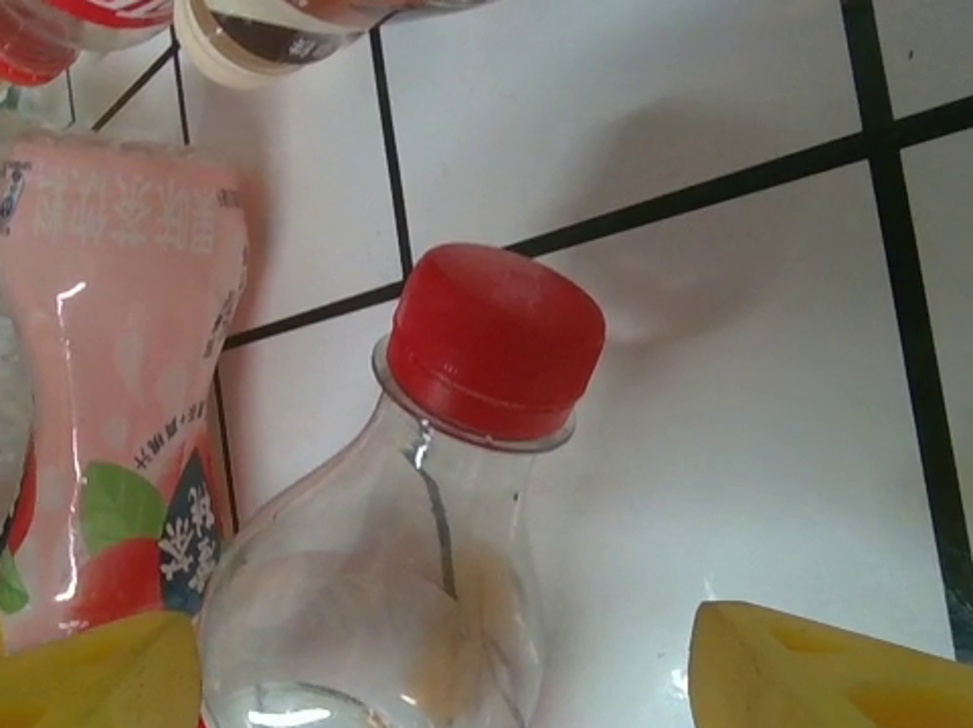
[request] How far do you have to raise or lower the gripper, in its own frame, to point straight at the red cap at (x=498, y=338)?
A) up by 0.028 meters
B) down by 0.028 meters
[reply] A
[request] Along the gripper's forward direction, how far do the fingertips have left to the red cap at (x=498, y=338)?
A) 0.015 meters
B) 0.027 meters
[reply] B
